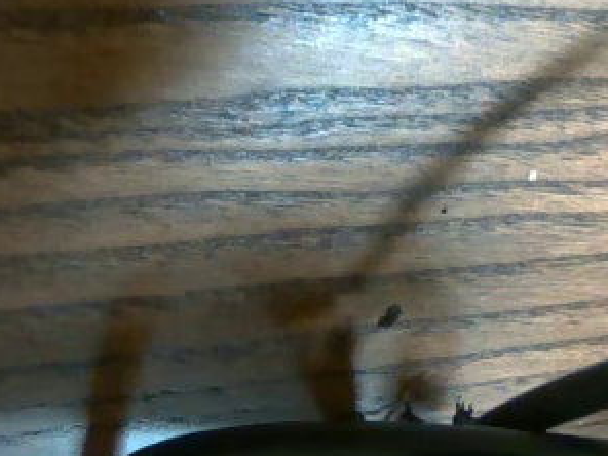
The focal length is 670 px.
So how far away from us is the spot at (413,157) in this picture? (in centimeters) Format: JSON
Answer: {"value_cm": 8.1}
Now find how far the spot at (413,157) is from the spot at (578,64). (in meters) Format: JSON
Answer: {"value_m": 0.024}
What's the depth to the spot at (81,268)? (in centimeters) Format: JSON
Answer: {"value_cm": 8.0}
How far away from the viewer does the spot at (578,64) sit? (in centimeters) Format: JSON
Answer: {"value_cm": 8.0}
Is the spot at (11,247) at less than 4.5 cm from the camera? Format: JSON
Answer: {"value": false}
